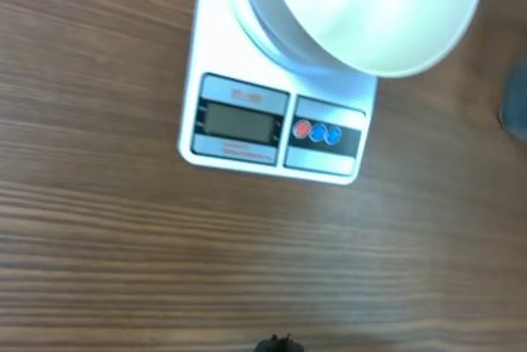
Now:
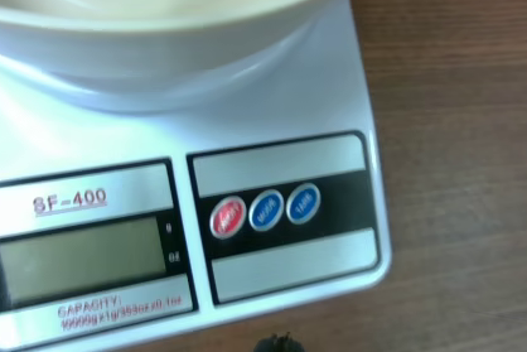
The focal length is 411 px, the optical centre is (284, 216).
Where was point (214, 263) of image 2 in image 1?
[290, 147]
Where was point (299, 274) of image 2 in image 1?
[319, 166]
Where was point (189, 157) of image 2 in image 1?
[298, 96]
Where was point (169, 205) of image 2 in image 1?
[281, 113]
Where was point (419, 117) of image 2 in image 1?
[385, 115]
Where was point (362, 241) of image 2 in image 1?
[348, 162]
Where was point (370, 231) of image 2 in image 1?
[352, 158]
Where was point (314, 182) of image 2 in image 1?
[340, 127]
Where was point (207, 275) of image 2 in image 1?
[285, 151]
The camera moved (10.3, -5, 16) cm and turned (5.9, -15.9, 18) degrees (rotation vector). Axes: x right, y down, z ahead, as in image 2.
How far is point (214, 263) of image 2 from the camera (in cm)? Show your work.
Match in image 1: (290, 147)
Lens distortion: small
Without the rotation = (290, 147) rotated by (-5.9, 15.9, -18) degrees = (389, 171)
Disparity in x = 389 - 214 = 175 px
Pixels from centre = 389 - 284 = 105 px
Depth = (focal length * move right - pixels from centre * move ahead) / disparity = (411 * 10.3 - 105 * 16) / 175 = (4233.3 - 1680) / 175 = 2553.3 / 175 = 14.6 cm
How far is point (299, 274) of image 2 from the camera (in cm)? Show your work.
Match in image 1: (319, 166)
Lens distortion: small
Without the rotation = (319, 166) rotated by (-5.9, 15.9, -18) degrees = (425, 179)
Disparity in x = 425 - 299 = 126 px
Pixels from centre = 425 - 284 = 141 px
Depth = (focal length * move right - pixels from centre * move ahead) / disparity = (411 * 10.3 - 141 * 16) / 126 = (4233.3 - 2256) / 126 = 1977.3 / 126 = 15.7 cm
